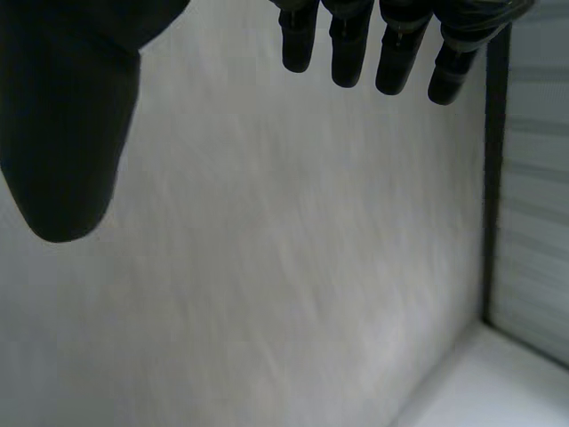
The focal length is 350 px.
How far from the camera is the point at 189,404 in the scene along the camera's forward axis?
961mm

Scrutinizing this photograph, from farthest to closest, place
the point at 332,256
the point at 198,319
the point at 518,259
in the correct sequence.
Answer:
the point at 518,259 > the point at 332,256 > the point at 198,319

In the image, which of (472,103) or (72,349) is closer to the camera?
(72,349)

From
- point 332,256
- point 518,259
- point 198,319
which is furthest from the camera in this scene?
point 518,259

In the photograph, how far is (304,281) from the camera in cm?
105.9

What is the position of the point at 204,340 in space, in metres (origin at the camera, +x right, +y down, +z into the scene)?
(-0.201, 0.337, 0.909)

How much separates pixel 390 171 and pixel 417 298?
69.9cm

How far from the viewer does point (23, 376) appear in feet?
2.177

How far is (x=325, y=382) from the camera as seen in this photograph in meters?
1.349

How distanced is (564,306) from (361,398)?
1.008 m

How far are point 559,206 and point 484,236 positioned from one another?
0.343m

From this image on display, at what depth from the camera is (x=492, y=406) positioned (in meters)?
1.621

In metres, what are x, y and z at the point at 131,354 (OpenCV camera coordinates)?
(-0.341, 0.327, 0.790)

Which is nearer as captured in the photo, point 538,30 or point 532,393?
point 538,30

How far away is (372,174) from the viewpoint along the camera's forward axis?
1069 mm

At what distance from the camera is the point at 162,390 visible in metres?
0.885

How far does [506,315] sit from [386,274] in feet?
3.224

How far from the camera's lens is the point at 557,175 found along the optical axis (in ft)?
4.469

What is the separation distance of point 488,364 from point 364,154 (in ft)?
4.777

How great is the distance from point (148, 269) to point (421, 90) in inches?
37.61

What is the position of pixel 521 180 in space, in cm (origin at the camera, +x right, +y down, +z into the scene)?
(101.7, -12.9, 147.1)

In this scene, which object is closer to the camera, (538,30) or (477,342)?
(538,30)

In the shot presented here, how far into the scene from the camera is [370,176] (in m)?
1.064
